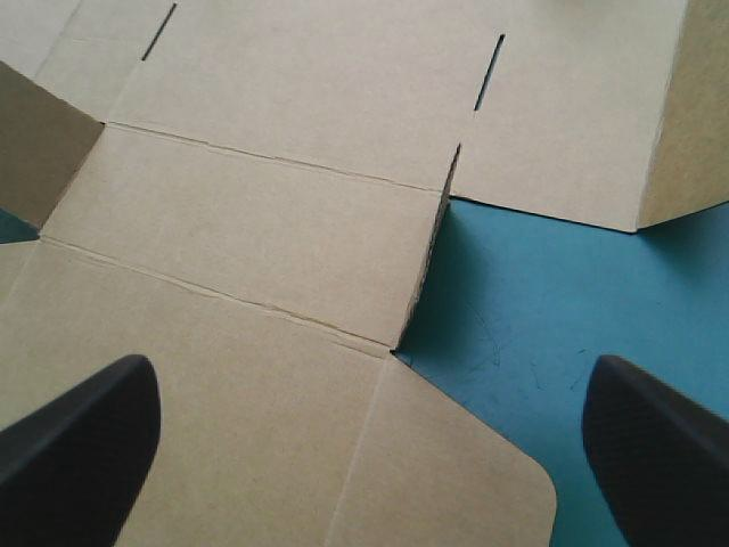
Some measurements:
> Point [582, 291] closer than point [594, 99]?
(a) Yes
(b) No
a
> Which is the closer of the two, point [489, 400] or point [57, 198]?
(a) point [489, 400]
(b) point [57, 198]
a
> Tell me how far into the scene point [297, 427] sits, measured from the camera.
(a) 310 mm
(b) 917 mm
(c) 533 mm
(d) 180 mm
a
> Can you estimate how far point [489, 400] is from point [594, 99]?
(a) 464 mm
(b) 124 mm
(c) 299 mm
(d) 193 mm
d
> From this vantage point, how far off is point [373, 129]?
(a) 799 mm
(b) 378 mm
b
> Estimate the camera's range to point [637, 452].
(a) 64 mm
(b) 161 mm
(c) 102 mm
(d) 256 mm
c
> Say how far point [637, 452] is from point [297, 427].
(a) 234 mm
(b) 88 mm
(c) 143 mm
a
> How much distance lies between point [373, 129] and point [582, 291], point to point?
(a) 102 mm
(b) 281 mm
(c) 170 mm
c
